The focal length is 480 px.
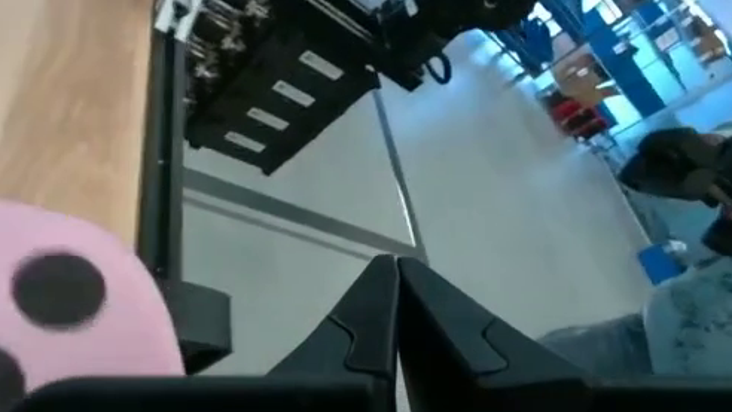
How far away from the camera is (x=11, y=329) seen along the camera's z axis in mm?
85

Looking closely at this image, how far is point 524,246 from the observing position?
2.802m

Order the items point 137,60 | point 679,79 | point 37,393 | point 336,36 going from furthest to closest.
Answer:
point 679,79 → point 336,36 → point 137,60 → point 37,393

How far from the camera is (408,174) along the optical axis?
225.5cm

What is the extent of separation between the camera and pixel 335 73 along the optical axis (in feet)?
1.512

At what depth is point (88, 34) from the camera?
23.8 cm

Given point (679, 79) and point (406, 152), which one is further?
point (679, 79)

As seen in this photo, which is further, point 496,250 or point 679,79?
point 679,79

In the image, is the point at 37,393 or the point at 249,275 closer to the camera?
the point at 37,393

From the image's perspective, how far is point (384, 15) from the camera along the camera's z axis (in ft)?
1.584

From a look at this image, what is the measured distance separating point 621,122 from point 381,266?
498.8 centimetres

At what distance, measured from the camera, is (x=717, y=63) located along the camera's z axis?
413.5 centimetres

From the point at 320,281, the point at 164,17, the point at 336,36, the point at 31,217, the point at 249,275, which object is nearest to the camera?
the point at 31,217

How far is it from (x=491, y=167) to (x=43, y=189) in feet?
10.021

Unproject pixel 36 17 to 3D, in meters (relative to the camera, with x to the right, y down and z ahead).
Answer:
(-0.156, -0.089, 0.220)

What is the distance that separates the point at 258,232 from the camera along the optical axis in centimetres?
145.0

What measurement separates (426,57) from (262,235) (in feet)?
3.509

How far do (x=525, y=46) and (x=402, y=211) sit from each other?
10.251 feet

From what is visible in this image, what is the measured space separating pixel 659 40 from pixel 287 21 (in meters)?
4.904

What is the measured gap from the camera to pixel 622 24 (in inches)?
171.75

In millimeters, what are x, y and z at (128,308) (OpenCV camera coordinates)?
(-51, 22, 103)

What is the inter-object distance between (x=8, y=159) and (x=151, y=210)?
56mm

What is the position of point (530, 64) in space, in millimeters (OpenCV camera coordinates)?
(1545, -1330, 4517)
